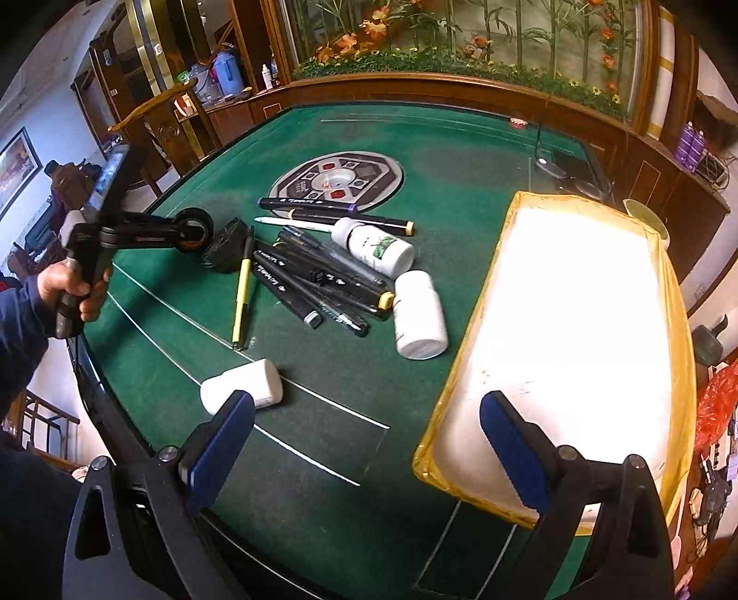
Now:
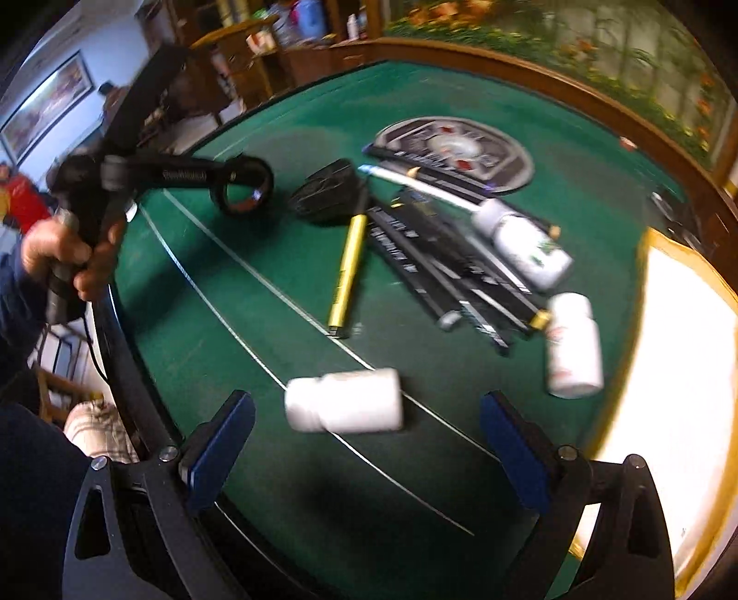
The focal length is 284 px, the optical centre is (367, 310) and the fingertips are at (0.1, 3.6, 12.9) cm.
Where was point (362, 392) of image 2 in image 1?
[244, 377]
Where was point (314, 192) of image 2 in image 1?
[216, 248]
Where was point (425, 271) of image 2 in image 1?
[292, 287]
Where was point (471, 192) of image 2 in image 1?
[337, 216]
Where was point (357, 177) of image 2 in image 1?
[243, 230]
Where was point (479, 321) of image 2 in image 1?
[335, 314]
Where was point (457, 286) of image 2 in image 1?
[317, 293]
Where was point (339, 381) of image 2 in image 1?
[230, 374]
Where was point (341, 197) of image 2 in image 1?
[232, 249]
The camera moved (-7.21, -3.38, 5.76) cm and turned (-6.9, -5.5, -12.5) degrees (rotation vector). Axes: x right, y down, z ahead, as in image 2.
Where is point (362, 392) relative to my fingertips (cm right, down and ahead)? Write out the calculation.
In image 1: (244, 377)
Lens distortion: too large to triangulate
Estimated depth: about 13.4 cm
Right of the camera = (x - centre x) * depth / focal length = (362 - 367) * 13.4 / 284 = -0.2 cm
Down from the camera = (y - centre y) * depth / focal length = (392 - 310) * 13.4 / 284 = 3.9 cm
Offset = (right, down, depth) - fingertips = (-0.2, 3.9, 13.4) - (0.1, 3.6, 12.9) = (-0.3, 0.3, 0.5) cm
Would the fingertips close on that exact spot? yes
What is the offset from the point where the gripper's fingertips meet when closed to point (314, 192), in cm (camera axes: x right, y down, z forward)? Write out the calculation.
In image 1: (216, 248)
Lens distortion: too large to triangulate
Estimated depth: about 20.7 cm
Right of the camera: about -4.2 cm
Down from the camera: about -9.3 cm
Offset = (right, down, depth) - fingertips = (-4.2, -9.3, 20.7) - (0.1, 3.6, 12.9) = (-4.3, -12.9, 7.8) cm
Would the fingertips close on that exact spot? no
